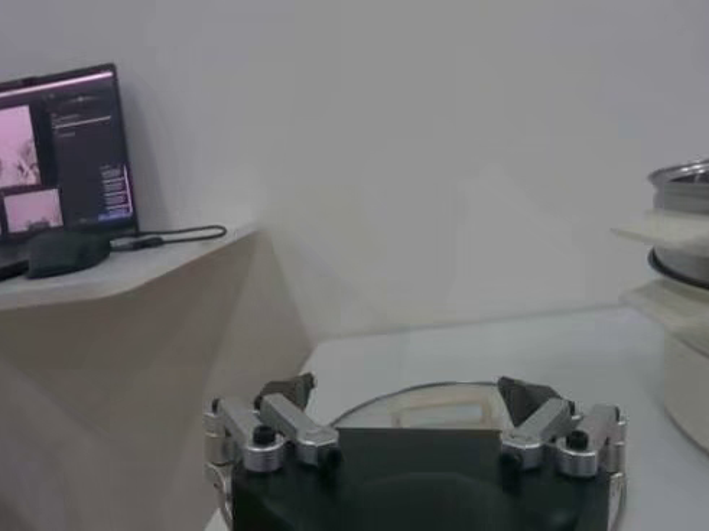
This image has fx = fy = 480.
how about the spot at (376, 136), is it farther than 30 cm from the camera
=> yes
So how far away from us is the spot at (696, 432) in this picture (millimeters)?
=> 363 mm
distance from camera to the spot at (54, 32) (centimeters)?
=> 76.1 cm
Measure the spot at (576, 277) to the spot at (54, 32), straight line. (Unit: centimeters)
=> 87.7 cm
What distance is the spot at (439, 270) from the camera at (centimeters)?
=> 71.6 cm
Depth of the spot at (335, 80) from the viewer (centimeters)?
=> 68.7 cm
